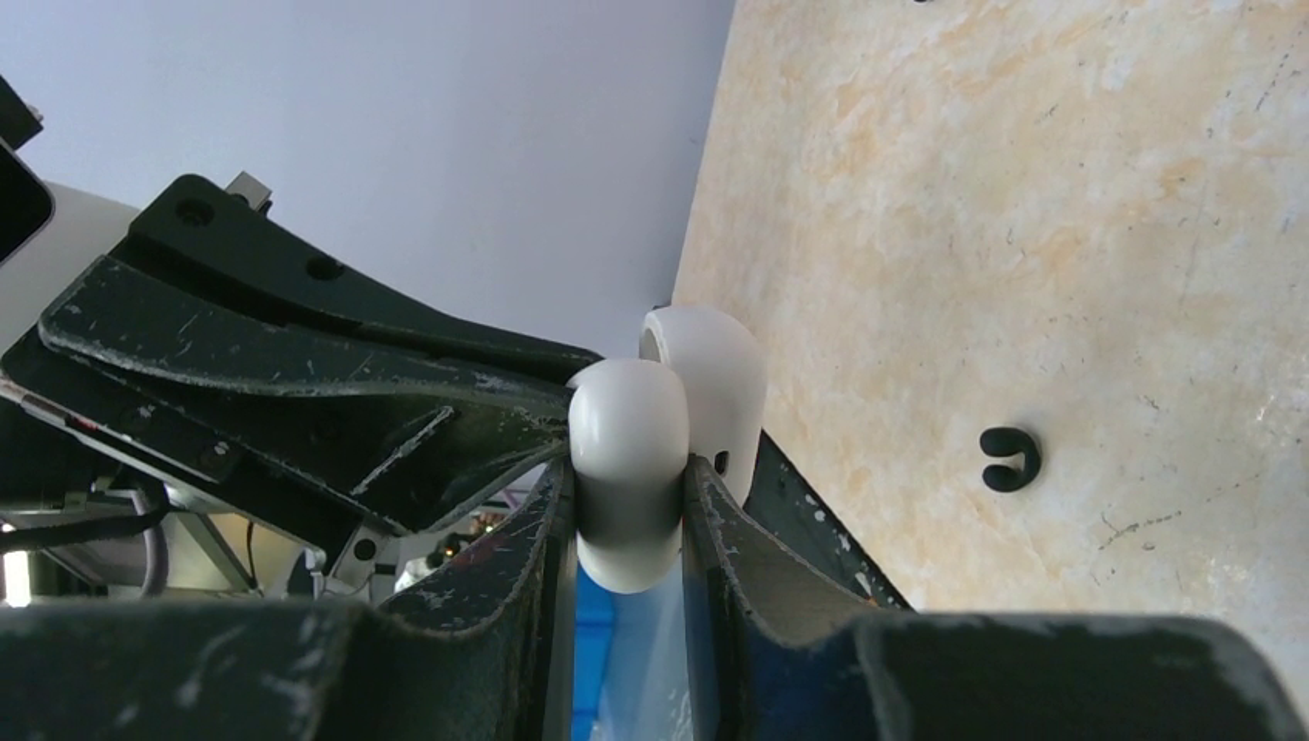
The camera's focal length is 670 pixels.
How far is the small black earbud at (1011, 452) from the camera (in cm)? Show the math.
Real size ≈ 2.5 cm
Endpoints: (1011, 428), (1011, 491)
Size in pixels = 491 − 428 = 63 px
Distance = focal length × real size / size in pixels = 670 × 2.5 / 63 = 26.6 cm
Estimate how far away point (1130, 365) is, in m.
0.230
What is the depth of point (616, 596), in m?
0.851
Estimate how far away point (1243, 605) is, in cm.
18.8
